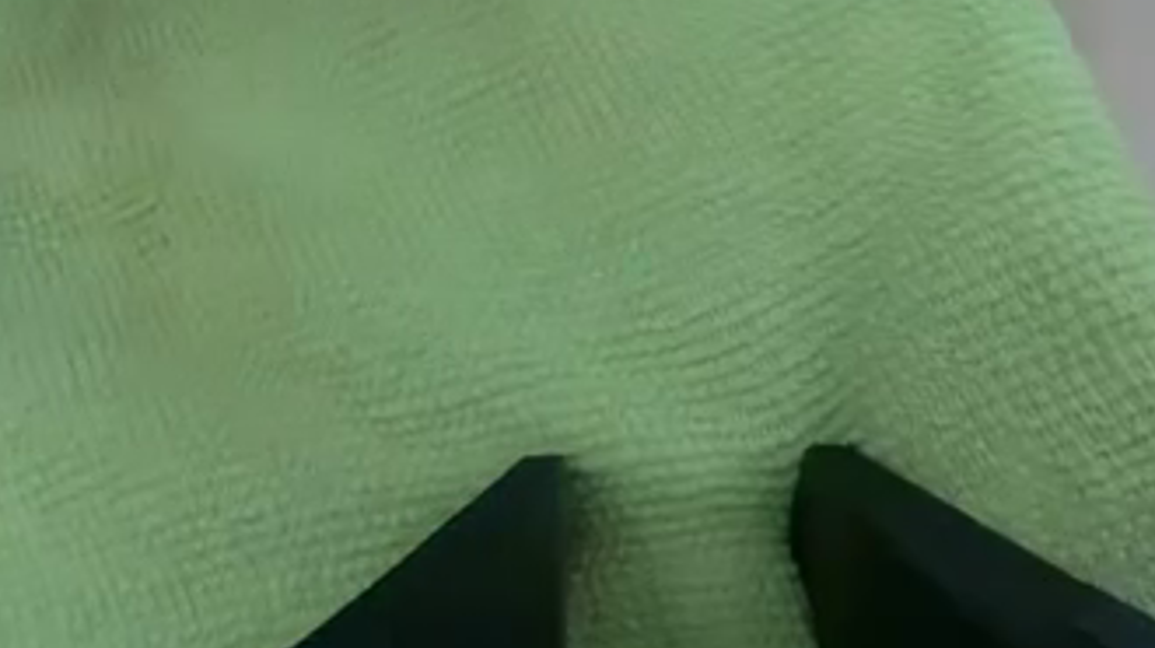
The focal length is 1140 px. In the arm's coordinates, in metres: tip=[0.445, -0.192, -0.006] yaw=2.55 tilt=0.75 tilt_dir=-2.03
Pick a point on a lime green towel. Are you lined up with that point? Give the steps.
Lime green towel: at (446, 106)
Going straight down, the gripper lands at: (682, 505)
Error right in the image ≈ -0.024 m
Error up in the image ≈ 0.044 m
Image right, in the arm's axes = (cos(yaw), sin(yaw)) = (cos(2.55), sin(2.55)) = (-0.830, 0.558)
Image up, in the arm's axes = (-sin(yaw), cos(yaw)) = (-0.558, -0.830)
Move = error right × image right + error up × image up = -0.024 × (-0.830, 0.558) + 0.044 × (-0.558, -0.830) = (-0.005, -0.050) m
Goal = tip + move = (0.445, -0.192) + (-0.005, -0.050) = (0.440, -0.242) m
Distance to move = √((-0.005)² + (-0.050)²) = 0.050 m
Lined up (within 0.02 m)? 0.050 ≥ 0.02, so no
